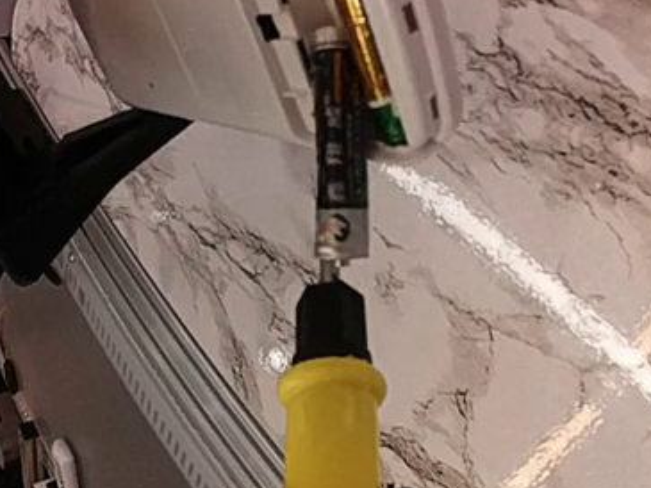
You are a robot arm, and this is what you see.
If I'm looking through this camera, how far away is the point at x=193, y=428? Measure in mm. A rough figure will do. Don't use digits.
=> Four hundred twenty millimetres.
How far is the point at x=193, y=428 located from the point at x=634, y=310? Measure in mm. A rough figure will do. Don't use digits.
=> Three hundred twenty-four millimetres.
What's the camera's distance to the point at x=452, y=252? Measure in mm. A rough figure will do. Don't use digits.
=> Two hundred thirty-eight millimetres.
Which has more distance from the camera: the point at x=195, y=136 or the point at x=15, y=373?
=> The point at x=15, y=373.
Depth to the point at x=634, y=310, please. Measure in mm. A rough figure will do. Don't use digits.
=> One hundred eighty-six millimetres.
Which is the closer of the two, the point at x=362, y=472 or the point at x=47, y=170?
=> The point at x=362, y=472.
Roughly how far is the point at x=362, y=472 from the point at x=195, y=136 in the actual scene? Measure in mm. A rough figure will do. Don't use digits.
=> Two hundred ninety-six millimetres.
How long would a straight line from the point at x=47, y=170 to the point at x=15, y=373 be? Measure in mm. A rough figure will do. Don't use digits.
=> Eight hundred three millimetres.
